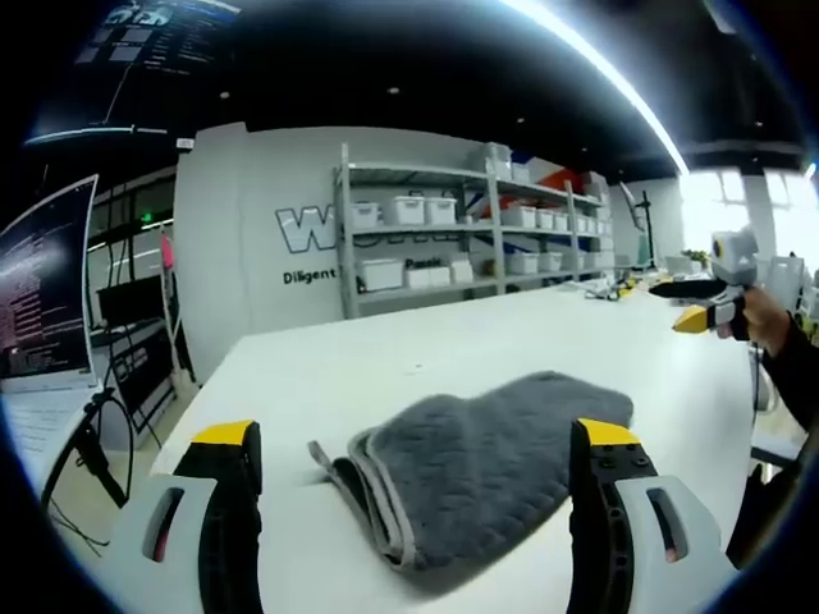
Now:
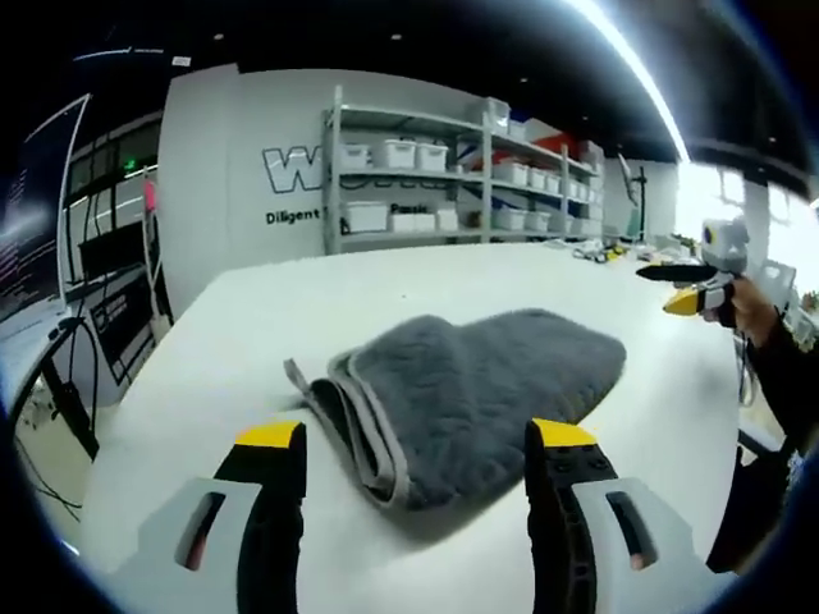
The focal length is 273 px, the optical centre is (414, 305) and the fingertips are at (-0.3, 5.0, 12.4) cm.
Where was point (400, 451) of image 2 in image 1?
[408, 526]
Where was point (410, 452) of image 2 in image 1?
[417, 526]
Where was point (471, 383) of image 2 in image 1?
[476, 458]
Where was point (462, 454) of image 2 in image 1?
[463, 527]
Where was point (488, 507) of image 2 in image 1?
[487, 566]
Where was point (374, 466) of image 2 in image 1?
[387, 537]
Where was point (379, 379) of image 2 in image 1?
[393, 459]
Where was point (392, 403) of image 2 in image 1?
[403, 482]
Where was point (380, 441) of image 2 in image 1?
[392, 517]
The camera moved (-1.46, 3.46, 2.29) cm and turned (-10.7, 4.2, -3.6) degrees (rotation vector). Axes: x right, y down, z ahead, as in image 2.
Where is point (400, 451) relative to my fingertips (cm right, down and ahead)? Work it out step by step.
Match in image 1: (408, 526)
Lens distortion: too large to triangulate
Estimated depth ≈ 13.1 cm
Right of the camera ≈ -0.8 cm
Down from the camera ≈ 7.8 cm
From the fingertips = (right, down, depth) - fingertips = (-0.8, 7.8, 13.1) - (-0.3, 5.0, 12.4) = (-0.5, 2.8, 0.7) cm
If I closed now, would that point be between the fingertips? no
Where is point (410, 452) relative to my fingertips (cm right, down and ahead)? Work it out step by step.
Match in image 1: (417, 526)
Lens distortion: too large to triangulate
Estimated depth ≈ 13.5 cm
Right of the camera ≈ -0.2 cm
Down from the camera ≈ 8.1 cm
From the fingertips = (right, down, depth) - fingertips = (-0.2, 8.1, 13.5) - (-0.3, 5.0, 12.4) = (0.1, 3.1, 1.1) cm
If I closed now, would that point be between the fingertips? no
